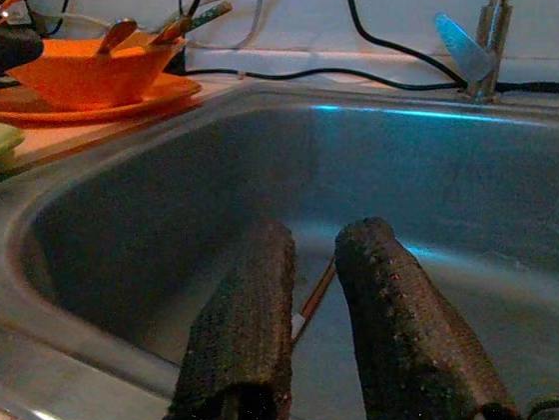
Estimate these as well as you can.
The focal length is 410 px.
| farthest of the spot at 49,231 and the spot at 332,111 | the spot at 332,111 |
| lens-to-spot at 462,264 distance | 41.0 cm |
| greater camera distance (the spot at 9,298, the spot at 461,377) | the spot at 9,298 |
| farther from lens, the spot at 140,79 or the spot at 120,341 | the spot at 140,79 |
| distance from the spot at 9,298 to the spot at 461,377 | 15.5 cm |
